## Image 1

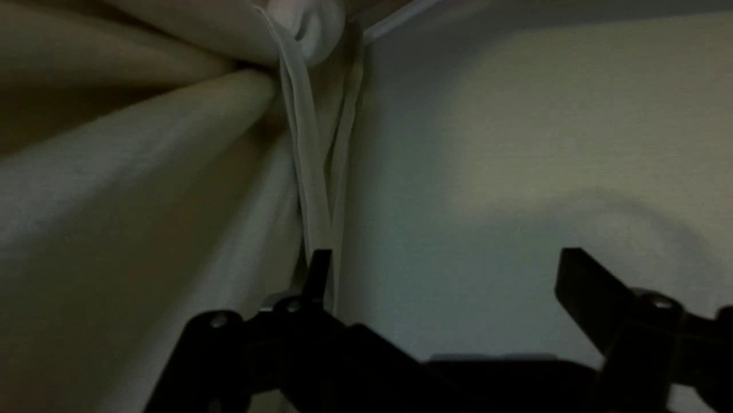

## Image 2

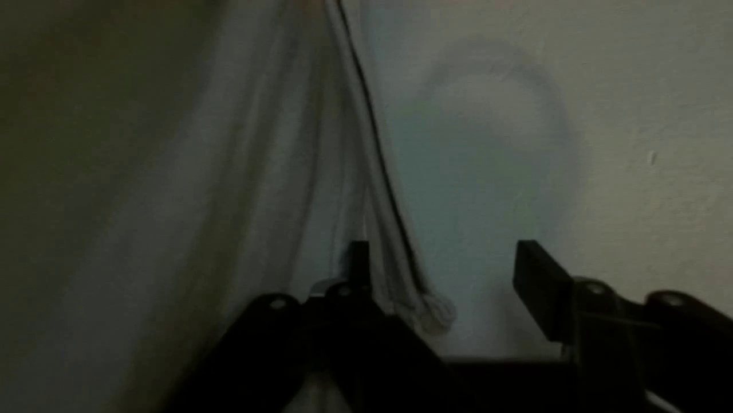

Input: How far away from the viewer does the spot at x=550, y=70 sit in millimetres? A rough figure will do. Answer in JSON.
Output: {"estimate_mm": 261}
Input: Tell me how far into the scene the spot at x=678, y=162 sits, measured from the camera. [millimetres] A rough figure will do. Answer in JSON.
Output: {"estimate_mm": 217}
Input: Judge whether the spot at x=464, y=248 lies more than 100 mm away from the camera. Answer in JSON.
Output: {"estimate": true}
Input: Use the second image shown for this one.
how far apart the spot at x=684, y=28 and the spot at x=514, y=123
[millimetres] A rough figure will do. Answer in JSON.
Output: {"estimate_mm": 122}
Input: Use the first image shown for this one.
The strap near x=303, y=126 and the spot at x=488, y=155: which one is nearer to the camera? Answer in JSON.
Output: {"estimate": "strap near x=303, y=126"}
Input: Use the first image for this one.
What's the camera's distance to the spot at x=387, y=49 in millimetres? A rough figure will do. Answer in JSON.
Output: {"estimate_mm": 866}
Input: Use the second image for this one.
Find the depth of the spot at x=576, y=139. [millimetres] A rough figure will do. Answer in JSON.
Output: {"estimate_mm": 237}
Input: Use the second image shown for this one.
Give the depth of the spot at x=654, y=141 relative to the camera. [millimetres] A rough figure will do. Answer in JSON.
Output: {"estimate_mm": 226}
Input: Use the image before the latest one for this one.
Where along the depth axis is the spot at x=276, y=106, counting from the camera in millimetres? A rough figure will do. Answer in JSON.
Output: {"estimate_mm": 303}
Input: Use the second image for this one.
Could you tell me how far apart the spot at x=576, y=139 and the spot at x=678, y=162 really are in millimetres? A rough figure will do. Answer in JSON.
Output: {"estimate_mm": 49}
